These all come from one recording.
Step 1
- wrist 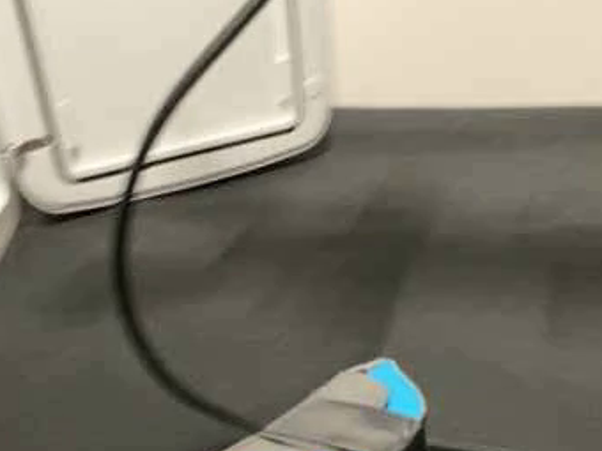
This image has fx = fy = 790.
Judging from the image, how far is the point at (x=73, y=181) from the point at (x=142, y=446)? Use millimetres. about 305mm
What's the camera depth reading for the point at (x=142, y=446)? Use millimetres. about 333mm
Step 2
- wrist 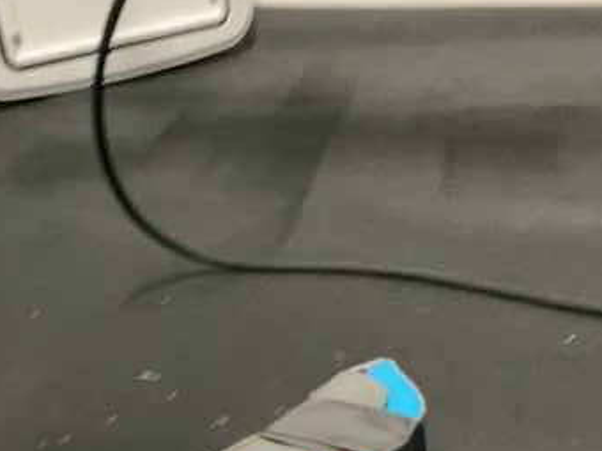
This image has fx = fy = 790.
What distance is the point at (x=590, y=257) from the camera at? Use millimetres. about 412mm
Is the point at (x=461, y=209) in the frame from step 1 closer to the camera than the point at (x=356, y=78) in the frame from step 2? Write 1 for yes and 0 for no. 1
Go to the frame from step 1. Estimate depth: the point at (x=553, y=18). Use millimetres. about 733mm
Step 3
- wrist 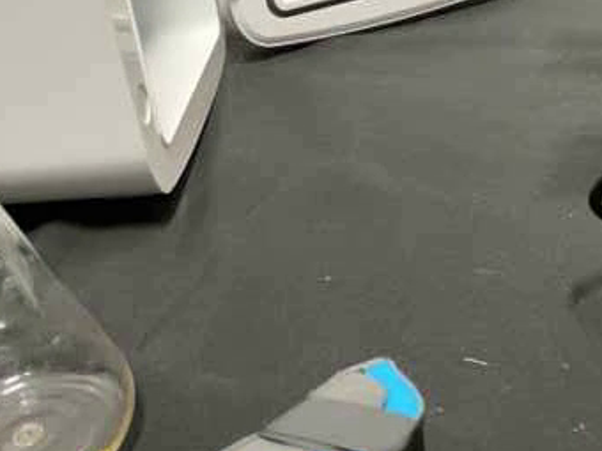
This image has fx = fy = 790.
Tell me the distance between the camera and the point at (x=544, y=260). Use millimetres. about 340mm
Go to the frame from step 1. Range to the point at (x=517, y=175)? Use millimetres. about 613mm
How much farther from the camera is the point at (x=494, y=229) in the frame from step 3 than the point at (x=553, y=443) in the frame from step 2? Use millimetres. 74mm
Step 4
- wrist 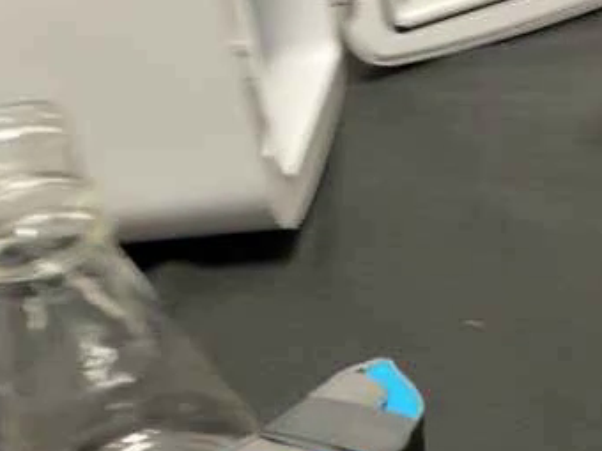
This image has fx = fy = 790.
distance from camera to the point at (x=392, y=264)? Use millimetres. about 358mm
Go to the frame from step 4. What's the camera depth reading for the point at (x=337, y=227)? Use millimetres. about 400mm
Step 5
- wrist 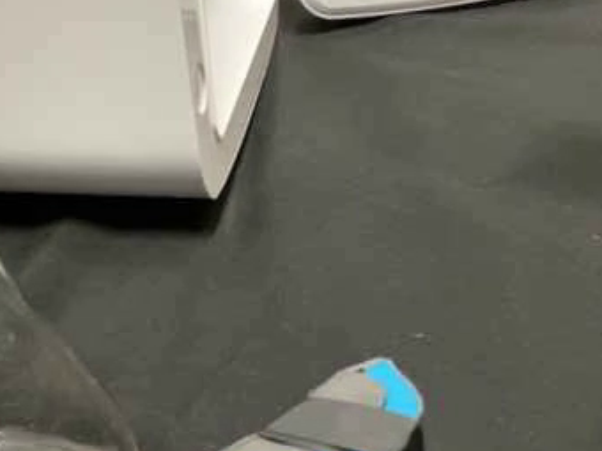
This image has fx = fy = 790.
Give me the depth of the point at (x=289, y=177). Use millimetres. about 370mm
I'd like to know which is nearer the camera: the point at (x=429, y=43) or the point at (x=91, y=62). the point at (x=91, y=62)
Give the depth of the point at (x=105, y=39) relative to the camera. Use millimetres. about 279mm
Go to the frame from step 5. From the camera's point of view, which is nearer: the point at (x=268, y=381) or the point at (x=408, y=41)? the point at (x=268, y=381)
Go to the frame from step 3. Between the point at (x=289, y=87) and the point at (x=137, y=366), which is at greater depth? the point at (x=289, y=87)
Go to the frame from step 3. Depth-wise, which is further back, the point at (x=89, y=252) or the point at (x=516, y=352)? the point at (x=89, y=252)
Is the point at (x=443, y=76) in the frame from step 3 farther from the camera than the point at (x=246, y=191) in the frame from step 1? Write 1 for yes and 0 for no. 0
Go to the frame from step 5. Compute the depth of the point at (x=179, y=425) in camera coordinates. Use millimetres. about 237mm
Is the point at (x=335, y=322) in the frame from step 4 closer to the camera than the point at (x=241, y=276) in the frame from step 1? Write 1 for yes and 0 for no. 1
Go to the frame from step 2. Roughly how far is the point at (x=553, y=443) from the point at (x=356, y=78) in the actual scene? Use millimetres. about 436mm
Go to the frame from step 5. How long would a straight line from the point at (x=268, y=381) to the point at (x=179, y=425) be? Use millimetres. about 33mm
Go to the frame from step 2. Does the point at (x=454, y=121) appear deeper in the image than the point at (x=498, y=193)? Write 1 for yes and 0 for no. 1
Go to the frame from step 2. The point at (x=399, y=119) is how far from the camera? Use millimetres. about 592mm
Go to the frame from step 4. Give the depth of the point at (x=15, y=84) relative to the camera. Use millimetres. about 348mm
